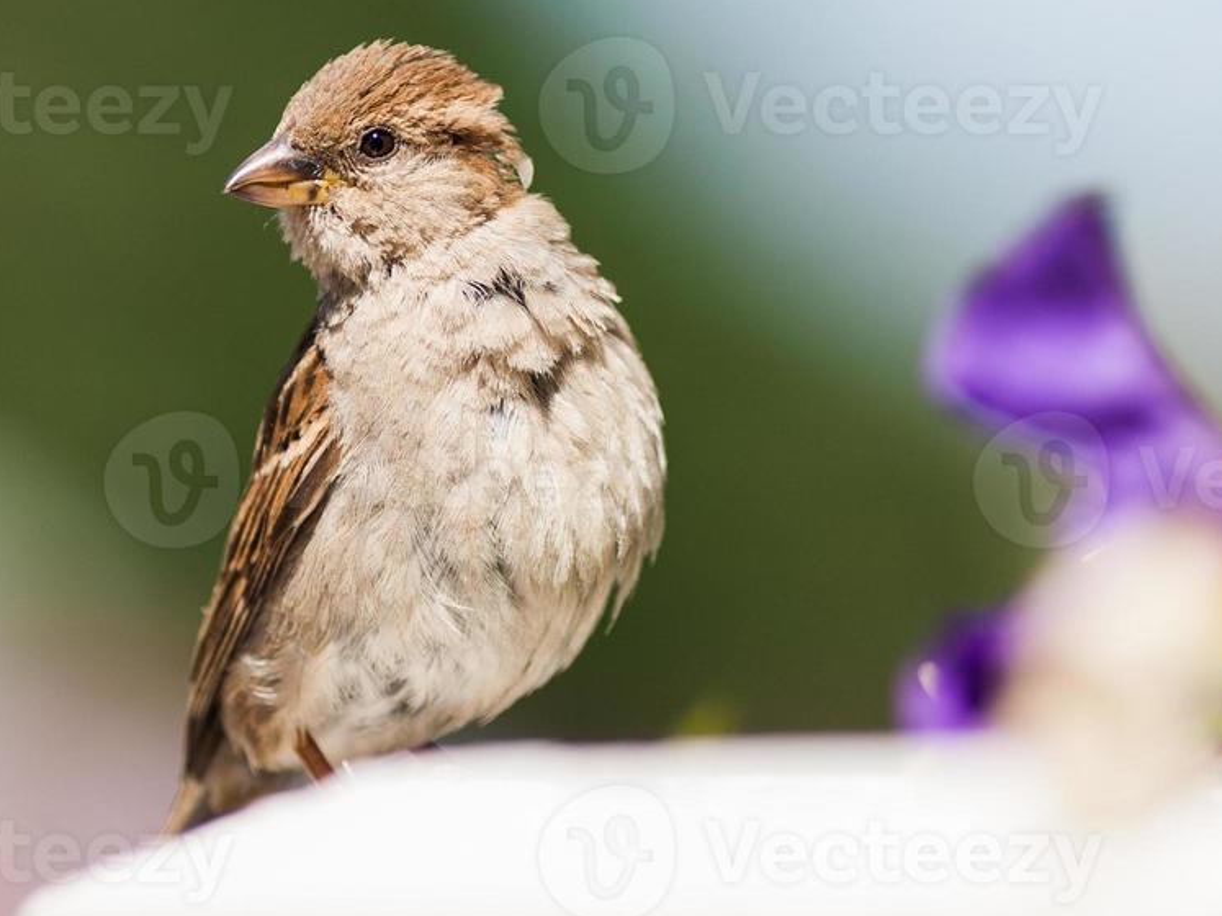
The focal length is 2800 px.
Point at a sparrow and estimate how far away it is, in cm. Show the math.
Location: (416, 440)
Edge pixels: (365, 758), (480, 79)
Apparent size = sqrt((480 - 365)**2 + (758 - 79)**2) = 689 px
Actual size ~ 9.5 cm
Distance = focal length * actual size / apparent size = 2800 * 9.5 / 689 = 38.6 cm
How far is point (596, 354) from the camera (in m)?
0.388
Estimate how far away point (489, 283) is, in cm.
39.0
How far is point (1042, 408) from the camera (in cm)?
32.1
